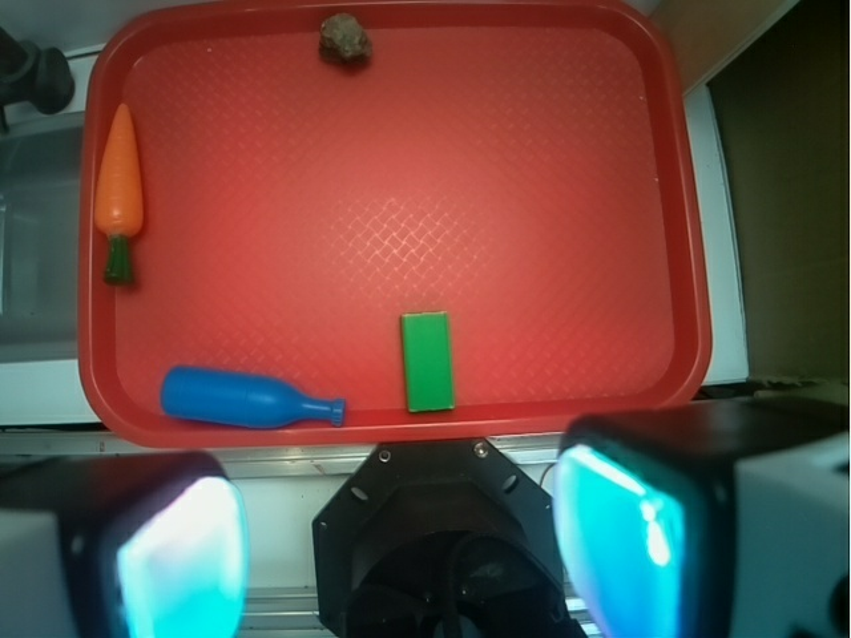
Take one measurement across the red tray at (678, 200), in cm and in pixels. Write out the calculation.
Real span ≈ 42.3 cm
Opposite edges: (80, 229), (697, 208)
Apparent span = √((697 − 80)² + (229 − 208)²) = 617 px
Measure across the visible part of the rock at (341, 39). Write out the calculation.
Real span ≈ 3.3 cm
Opposite edges: (319, 39), (368, 39)
Apparent span = 368 − 319 = 49 px
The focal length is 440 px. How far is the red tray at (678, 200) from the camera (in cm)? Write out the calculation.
Distance = focal length × real span ÷ apparent span = 440 × 42.3 ÷ 617 = 30.2 cm
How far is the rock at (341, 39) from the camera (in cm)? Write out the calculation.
Distance = focal length × real span ÷ apparent span = 440 × 3.3 ÷ 49 = 29.6 cm
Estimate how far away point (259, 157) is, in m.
0.297
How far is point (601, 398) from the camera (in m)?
0.298
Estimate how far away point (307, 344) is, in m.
0.292
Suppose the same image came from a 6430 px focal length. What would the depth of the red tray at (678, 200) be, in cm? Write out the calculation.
Distance = focal length × real span ÷ apparent span = 6430 × 42.3 ÷ 617 = 440.8 cm
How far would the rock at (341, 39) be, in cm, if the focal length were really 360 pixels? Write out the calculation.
Distance = focal length × real span ÷ apparent span = 360 × 3.3 ÷ 49 = 24.2 cm
